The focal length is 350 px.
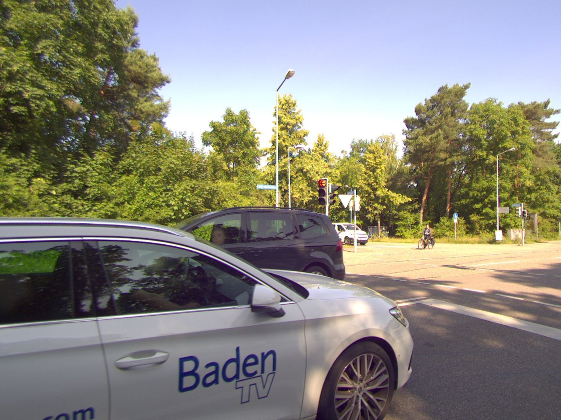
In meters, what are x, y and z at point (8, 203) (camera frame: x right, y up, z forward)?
(-10.72, 0.23, 14.27)

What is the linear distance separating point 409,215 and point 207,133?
2576 cm

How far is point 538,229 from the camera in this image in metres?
35.7

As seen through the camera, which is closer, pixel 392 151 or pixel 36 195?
pixel 36 195

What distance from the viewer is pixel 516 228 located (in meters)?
33.5

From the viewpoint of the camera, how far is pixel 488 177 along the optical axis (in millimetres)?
36227

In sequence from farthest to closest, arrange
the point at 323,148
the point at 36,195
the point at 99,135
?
the point at 323,148 → the point at 99,135 → the point at 36,195

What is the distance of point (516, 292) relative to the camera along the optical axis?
22.3 feet

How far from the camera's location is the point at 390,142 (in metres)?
51.1

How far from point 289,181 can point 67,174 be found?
17.5 metres

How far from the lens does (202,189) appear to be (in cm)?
1737

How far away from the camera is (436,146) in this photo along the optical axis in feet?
124

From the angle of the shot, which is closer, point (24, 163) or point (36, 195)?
point (36, 195)

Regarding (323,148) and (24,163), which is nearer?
(24,163)

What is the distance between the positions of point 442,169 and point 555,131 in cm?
1469

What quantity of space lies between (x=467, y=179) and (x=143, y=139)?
3926 cm

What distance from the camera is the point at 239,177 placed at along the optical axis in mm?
23104

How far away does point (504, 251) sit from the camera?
1716cm

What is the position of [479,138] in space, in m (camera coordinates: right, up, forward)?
(21.12, 7.30, 35.51)

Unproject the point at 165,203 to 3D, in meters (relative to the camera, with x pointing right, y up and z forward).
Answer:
(-5.32, 0.31, 16.39)

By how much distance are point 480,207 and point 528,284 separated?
111ft

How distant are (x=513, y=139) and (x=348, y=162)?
856 inches

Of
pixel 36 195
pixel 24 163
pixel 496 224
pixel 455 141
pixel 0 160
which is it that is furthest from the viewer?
pixel 455 141
